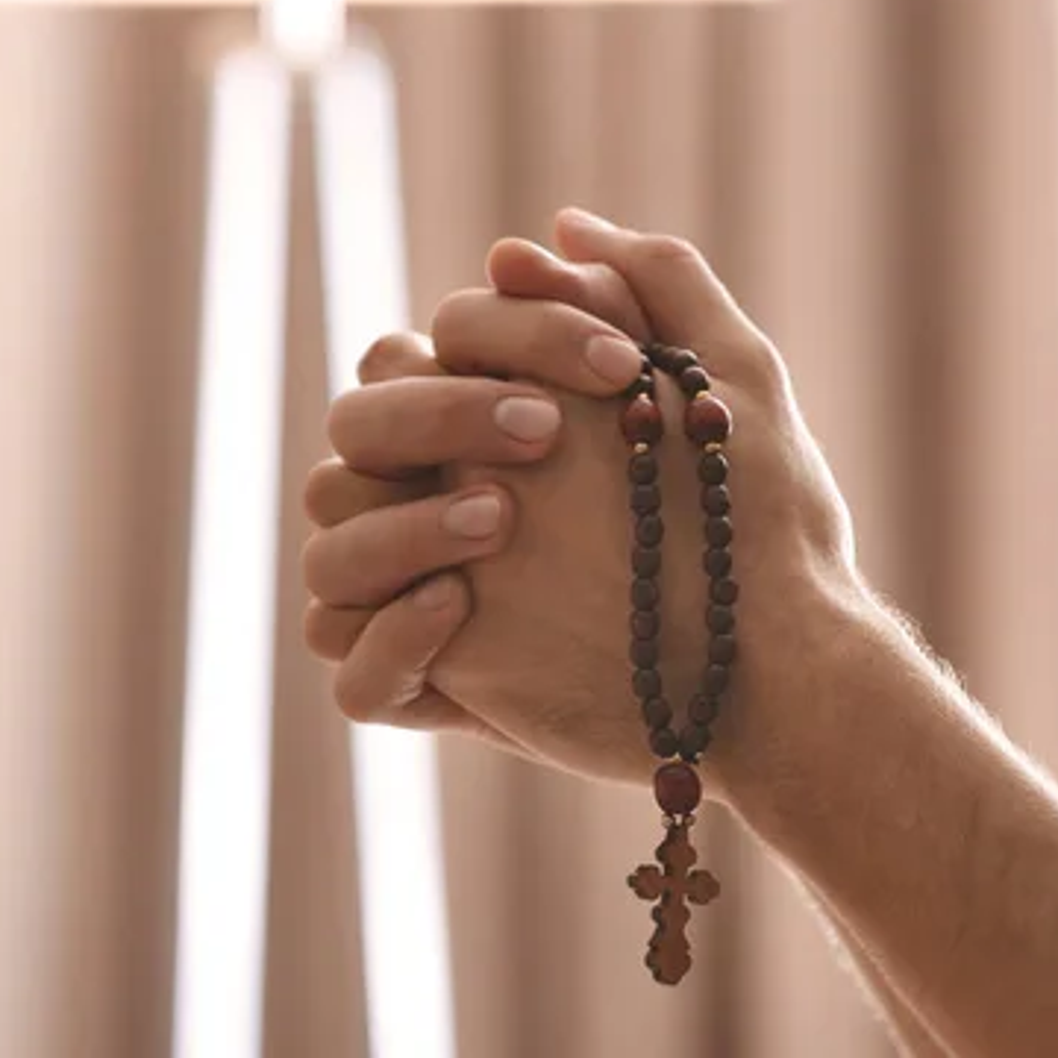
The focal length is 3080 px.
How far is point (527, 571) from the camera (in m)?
0.811
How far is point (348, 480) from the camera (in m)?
0.841
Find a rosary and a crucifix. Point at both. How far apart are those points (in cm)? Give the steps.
Rosary: at (648, 627), depth ≈ 77.4 cm
Crucifix: at (671, 900), depth ≈ 76.1 cm
Offset in the image plane ≈ 6.7 cm
Depth offset = 77.4 − 76.1 = 1.3 cm
Straight-line distance = √(offset in the image plane² + depth offset²) = √(6.7² + 1.3²) = 6.8 cm
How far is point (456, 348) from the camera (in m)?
0.833
